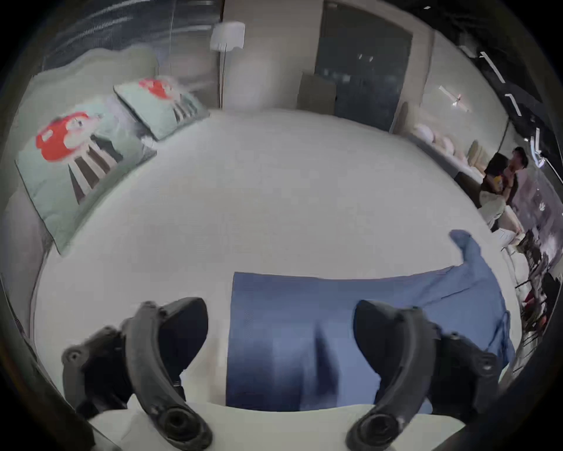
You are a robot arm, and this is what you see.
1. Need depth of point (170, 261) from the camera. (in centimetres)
19.3 cm
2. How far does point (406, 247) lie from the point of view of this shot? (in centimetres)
24.2 cm
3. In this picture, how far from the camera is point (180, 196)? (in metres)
0.280 m
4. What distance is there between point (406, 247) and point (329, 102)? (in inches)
66.5 in
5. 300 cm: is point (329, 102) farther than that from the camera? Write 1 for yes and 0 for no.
0
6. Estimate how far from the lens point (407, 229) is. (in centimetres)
27.4 cm
